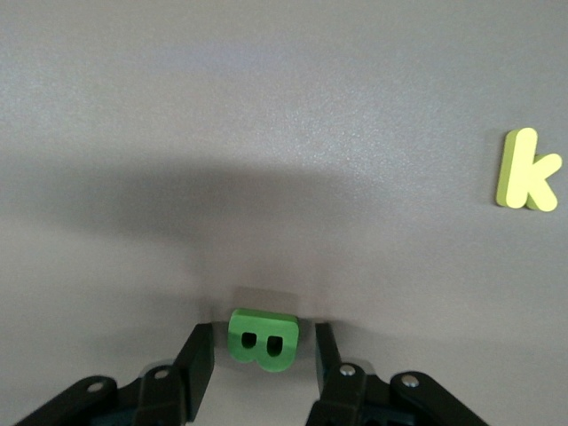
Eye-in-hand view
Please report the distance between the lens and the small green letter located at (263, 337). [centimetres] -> 14.6
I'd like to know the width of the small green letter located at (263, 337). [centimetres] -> 2.9
